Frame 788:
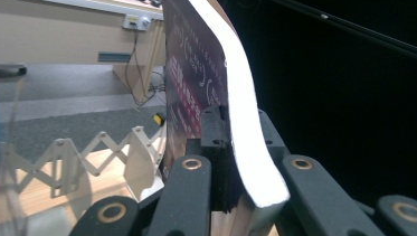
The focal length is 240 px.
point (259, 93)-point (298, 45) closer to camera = point (298, 45)
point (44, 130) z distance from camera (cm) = 140
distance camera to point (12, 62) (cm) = 127
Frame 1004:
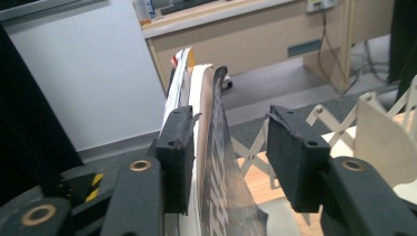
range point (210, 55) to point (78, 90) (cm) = 83
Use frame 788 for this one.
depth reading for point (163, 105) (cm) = 210
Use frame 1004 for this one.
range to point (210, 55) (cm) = 147
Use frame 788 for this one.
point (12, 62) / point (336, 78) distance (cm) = 168
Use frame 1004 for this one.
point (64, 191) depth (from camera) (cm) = 138
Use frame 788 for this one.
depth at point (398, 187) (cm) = 103
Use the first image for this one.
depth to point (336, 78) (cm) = 118
